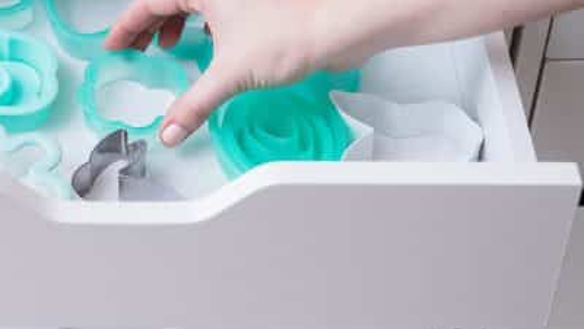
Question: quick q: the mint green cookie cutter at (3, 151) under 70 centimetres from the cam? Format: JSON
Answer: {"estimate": false}

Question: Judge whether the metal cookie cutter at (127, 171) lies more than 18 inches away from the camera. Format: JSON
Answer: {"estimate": true}

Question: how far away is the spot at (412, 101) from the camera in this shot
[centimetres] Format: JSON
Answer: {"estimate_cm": 105.2}

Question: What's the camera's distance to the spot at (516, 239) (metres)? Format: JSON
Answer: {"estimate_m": 0.938}

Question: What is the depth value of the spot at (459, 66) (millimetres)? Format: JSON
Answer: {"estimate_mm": 1047}

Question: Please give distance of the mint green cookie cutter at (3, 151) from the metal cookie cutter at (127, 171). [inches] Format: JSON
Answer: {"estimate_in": 2.1}

